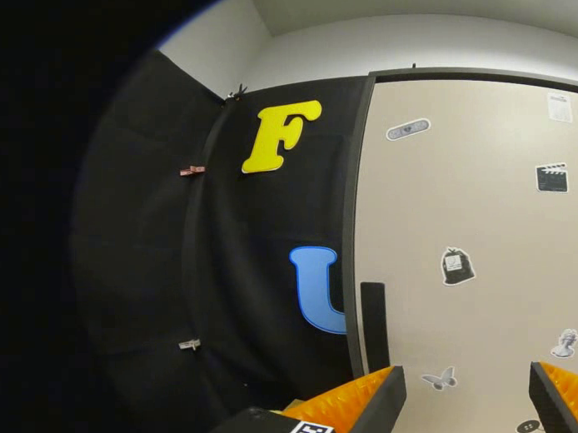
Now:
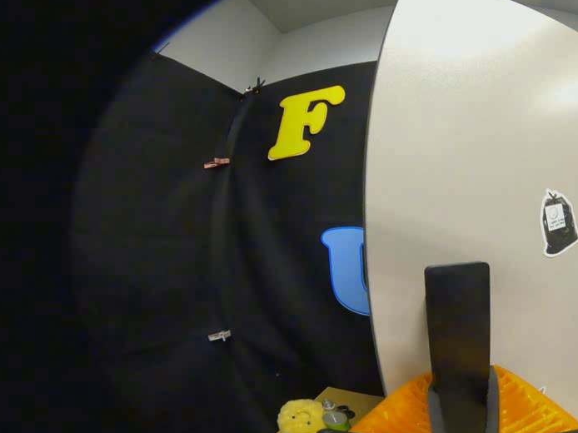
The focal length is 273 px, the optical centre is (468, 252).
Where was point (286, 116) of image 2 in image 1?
[263, 129]
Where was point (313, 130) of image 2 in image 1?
[287, 145]
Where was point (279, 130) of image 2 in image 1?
[255, 142]
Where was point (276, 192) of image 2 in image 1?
[247, 206]
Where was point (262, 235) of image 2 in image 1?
[234, 248]
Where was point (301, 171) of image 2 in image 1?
[273, 187]
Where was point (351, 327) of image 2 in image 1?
[316, 346]
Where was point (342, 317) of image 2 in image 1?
[309, 335]
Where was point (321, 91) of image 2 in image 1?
[298, 104]
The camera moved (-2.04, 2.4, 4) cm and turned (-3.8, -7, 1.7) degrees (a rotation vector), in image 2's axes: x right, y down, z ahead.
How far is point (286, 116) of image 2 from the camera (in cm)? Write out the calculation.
In image 1: (263, 129)
Lens distortion: too large to triangulate
Estimated depth: about 65.8 cm
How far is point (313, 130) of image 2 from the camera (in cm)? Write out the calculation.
In image 1: (287, 145)
Lens distortion: too large to triangulate
Estimated depth: about 67.8 cm
